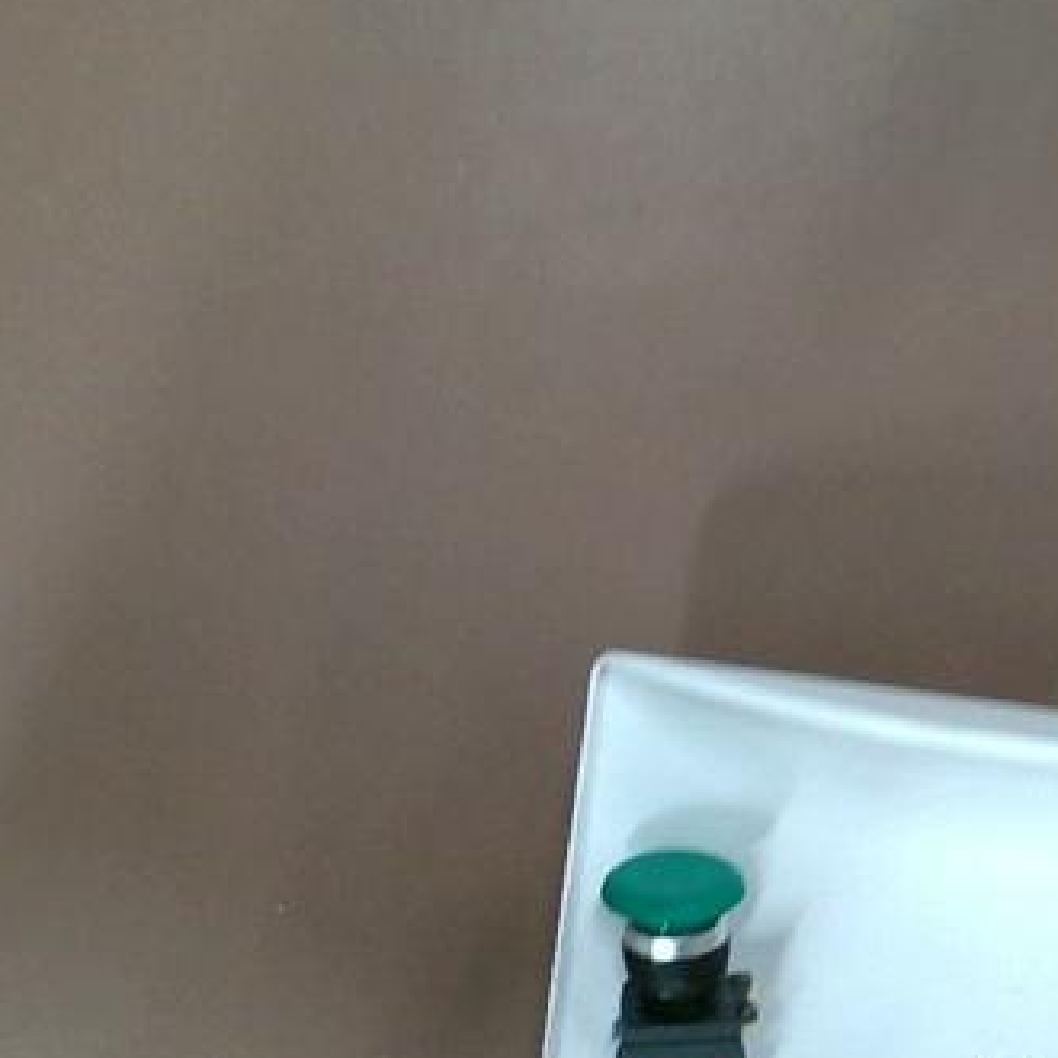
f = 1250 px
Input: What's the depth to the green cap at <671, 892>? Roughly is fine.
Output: Around 32 cm
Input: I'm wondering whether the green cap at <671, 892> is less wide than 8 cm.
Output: Yes
